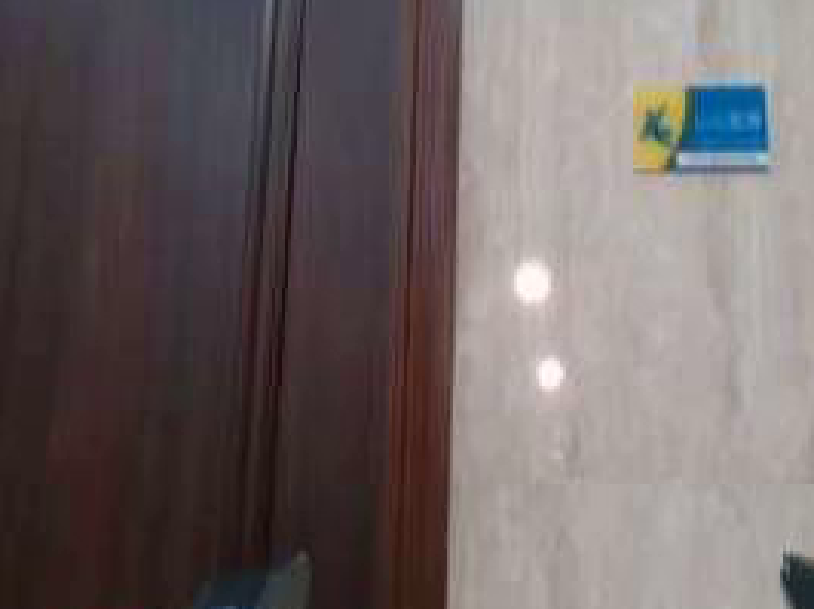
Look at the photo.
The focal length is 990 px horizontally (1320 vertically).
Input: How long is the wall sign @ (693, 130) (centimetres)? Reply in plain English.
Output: At full length, the wall sign @ (693, 130) measures close to 11.2 centimetres.
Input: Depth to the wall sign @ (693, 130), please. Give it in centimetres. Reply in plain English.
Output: From the lens, the wall sign @ (693, 130) is about 85.1 centimetres away.
